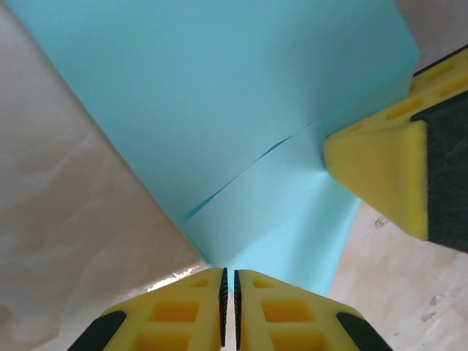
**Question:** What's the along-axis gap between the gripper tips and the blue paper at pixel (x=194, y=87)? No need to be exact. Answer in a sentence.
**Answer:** Along where the gripper points, the separation between its tips and the blue paper at pixel (x=194, y=87) is 3 centimeters.

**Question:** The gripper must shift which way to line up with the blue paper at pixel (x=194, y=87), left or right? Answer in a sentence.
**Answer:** Relative to the gripper, the blue paper at pixel (x=194, y=87) is on the left.

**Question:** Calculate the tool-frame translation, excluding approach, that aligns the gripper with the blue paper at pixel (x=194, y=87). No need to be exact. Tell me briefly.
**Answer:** Move 1 centimeter left and 6 centimeters up.

